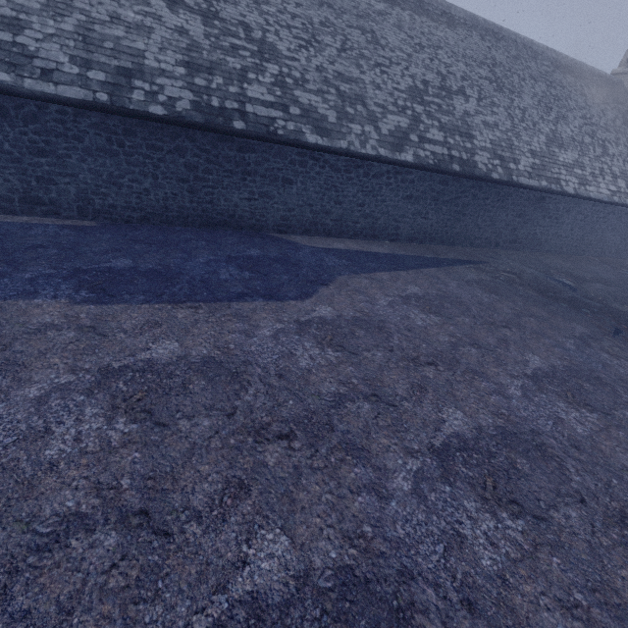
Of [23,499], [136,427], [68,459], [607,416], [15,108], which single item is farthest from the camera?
[15,108]

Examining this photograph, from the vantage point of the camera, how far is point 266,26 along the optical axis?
394 inches

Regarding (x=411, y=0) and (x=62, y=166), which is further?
(x=411, y=0)

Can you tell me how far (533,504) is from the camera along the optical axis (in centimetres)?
389

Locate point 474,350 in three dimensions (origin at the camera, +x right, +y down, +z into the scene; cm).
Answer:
(343, 79, 671)

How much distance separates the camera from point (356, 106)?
1058 cm

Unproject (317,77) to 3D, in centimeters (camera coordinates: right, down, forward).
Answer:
(11, -774, 1026)

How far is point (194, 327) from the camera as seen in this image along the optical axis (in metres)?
5.61

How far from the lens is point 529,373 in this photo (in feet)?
20.9

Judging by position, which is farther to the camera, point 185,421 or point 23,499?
point 185,421

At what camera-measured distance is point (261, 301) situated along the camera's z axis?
267 inches

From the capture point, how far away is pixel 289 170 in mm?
9781

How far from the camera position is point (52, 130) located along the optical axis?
7.48 metres

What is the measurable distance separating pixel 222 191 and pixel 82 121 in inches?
139

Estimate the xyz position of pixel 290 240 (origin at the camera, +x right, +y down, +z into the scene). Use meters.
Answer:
(-0.77, -2.43, 10.44)

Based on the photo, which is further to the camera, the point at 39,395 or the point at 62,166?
the point at 62,166

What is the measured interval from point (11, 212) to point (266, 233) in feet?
21.9

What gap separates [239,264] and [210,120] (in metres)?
3.95

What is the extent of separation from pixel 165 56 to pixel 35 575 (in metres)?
10.8

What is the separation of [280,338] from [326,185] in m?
6.68

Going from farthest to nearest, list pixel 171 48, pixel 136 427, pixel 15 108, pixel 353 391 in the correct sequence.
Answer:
pixel 171 48, pixel 15 108, pixel 353 391, pixel 136 427

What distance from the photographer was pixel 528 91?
15.0 m

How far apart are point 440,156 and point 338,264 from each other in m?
6.10
